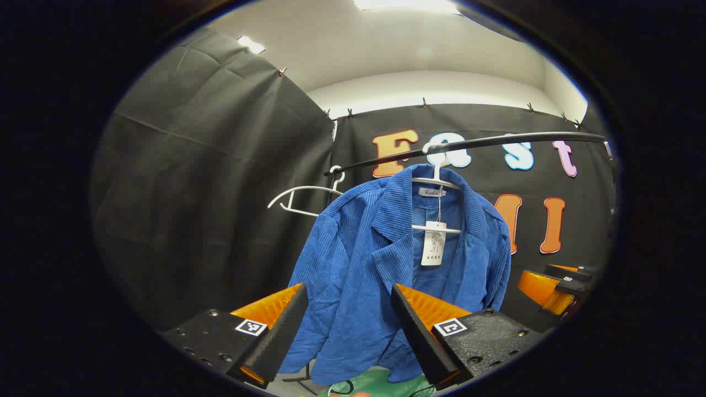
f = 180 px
Question: What's nearer the camera in this picture, the dark rail near (469,145) or the spot at pixel (255,204)?
a. the spot at pixel (255,204) b. the dark rail near (469,145)
Answer: b

Question: What's nearer the camera in this picture, the spot at pixel (368,236) or the spot at pixel (242,194)?
a. the spot at pixel (368,236) b. the spot at pixel (242,194)
Answer: a

Question: What's nearer the camera in this picture, the spot at pixel (355,203) or the spot at pixel (300,199)?
a. the spot at pixel (355,203) b. the spot at pixel (300,199)
Answer: a

Question: For this image, determine the depth of the paper tag near (434,242).
a. 12.8 centimetres b. 60.7 centimetres c. 27.8 centimetres d. 5.8 centimetres
Answer: c

Question: Depth to the spot at pixel (314,332), please.
a. 49.2 centimetres b. 23.4 centimetres
Answer: b

Question: how far away is the spot at pixel (354,204) from the camera in this shot
a. 31.4 centimetres b. 330.1 centimetres c. 68.7 centimetres d. 150.6 centimetres
Answer: a

